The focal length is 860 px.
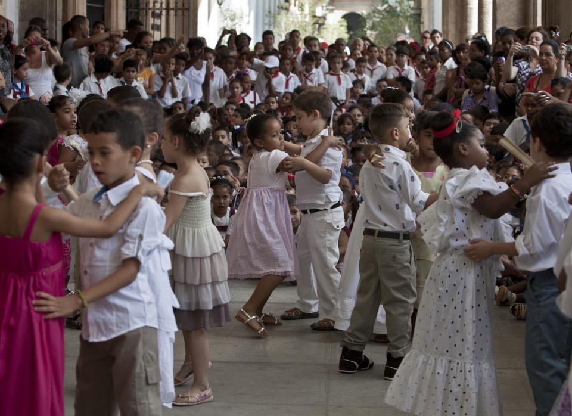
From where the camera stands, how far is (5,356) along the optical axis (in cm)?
315

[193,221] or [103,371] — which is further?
[193,221]

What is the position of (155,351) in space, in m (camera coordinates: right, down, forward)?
(-0.52, 0.57, 3.40)

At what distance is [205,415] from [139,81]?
844 centimetres

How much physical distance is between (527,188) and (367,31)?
2035 inches

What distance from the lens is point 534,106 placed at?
21.7 ft

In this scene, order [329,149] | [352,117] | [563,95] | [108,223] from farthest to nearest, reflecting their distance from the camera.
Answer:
1. [352,117]
2. [563,95]
3. [329,149]
4. [108,223]

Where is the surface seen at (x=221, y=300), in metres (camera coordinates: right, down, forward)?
(-0.35, 0.50, 4.64)

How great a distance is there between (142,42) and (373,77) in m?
5.21

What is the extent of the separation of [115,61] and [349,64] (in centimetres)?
543

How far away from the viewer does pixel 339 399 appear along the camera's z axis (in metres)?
4.73

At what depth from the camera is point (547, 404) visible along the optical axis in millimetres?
3738

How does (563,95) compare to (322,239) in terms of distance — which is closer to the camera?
(322,239)

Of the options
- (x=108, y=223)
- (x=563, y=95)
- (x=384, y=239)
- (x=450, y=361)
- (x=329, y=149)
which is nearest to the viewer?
(x=108, y=223)

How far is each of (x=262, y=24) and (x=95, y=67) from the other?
3367 cm

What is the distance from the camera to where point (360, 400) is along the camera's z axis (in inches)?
186

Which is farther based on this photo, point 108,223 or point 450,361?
point 450,361

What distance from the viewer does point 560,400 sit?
312cm

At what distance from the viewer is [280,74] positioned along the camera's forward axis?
15430mm

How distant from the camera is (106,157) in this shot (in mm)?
3299

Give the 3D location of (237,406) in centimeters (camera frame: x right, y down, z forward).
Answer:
(-26, 107, 462)

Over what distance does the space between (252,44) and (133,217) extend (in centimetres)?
3741

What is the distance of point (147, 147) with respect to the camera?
396 cm
